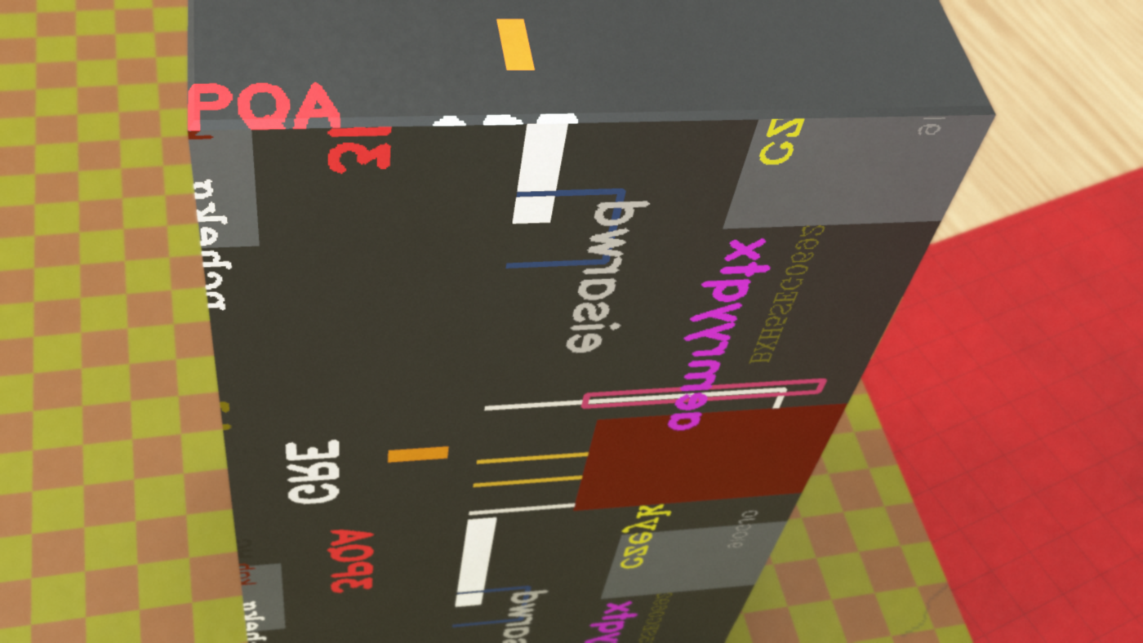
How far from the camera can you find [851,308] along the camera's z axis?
199mm

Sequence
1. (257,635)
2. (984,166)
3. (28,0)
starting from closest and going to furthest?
(257,635)
(28,0)
(984,166)

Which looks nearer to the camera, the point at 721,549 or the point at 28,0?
the point at 721,549

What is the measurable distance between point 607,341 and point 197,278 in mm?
182

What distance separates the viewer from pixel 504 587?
9.93 inches

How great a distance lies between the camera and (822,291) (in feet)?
0.64

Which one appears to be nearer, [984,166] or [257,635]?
[257,635]

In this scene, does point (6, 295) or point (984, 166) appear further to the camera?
point (984, 166)

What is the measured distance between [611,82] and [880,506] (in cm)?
19.7

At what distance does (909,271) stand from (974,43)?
4.855 ft

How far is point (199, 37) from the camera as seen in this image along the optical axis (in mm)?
159

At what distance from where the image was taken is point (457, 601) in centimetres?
25.3

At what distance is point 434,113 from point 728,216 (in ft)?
0.14

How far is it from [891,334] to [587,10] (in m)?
0.22

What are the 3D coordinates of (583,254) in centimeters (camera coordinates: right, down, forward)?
(0.2, -0.9, 17.9)

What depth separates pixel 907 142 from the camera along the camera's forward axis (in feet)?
0.56

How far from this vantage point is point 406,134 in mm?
156

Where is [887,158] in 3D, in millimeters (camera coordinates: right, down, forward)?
(40, -21, 174)

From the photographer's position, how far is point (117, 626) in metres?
0.29

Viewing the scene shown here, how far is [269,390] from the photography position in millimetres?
191

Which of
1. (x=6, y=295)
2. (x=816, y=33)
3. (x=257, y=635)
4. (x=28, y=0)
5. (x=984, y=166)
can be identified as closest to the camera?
(x=816, y=33)

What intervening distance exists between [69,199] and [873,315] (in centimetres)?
23.7

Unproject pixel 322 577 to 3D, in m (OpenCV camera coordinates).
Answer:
(-0.043, 0.044, 0.237)
